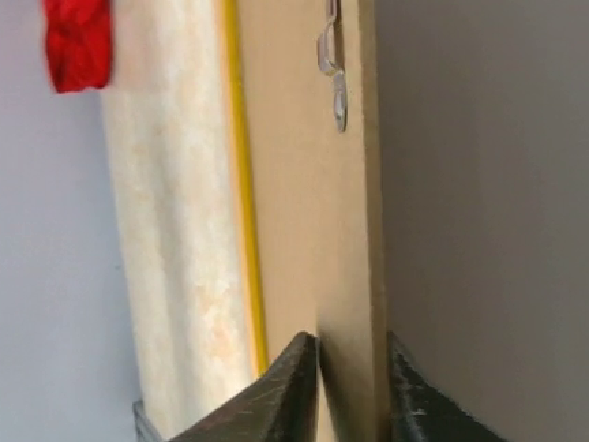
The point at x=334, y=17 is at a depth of 11 cm.
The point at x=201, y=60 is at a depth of 46 cm.
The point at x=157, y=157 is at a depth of 61 cm.
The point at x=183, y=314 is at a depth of 61 cm.
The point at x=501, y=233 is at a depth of 21 cm.
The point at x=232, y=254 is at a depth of 46 cm.
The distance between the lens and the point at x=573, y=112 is 18 cm.
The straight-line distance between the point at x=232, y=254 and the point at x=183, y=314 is 17 cm.
